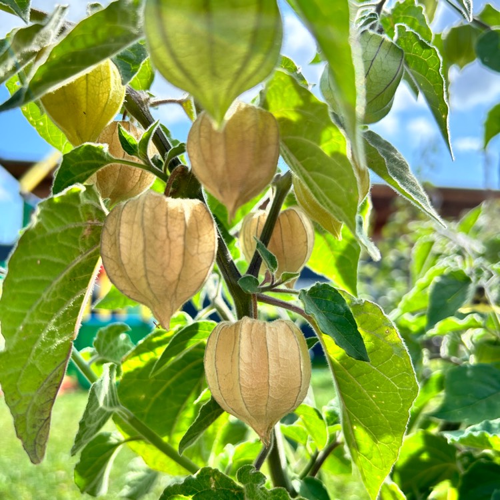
the tan husk at [159, 251], width
Tell me briefly. About 1.4 inches across.
please estimate depth for the green leaf at [313, 146]
Tell me briefly. Around 10.3 inches.
What's the z-distance of the leaf stem at [271, 219] from the camera? Tell me briefly. The depth is 12.8 inches.
open gripper how much for the green stem at [135, 420]? Tell me briefly. The green stem at [135, 420]: about 0.2 inches.
Need to know the nearer one: the tan husk at [159, 251] or the green stem at [135, 420]. Tell me briefly. The tan husk is in front.
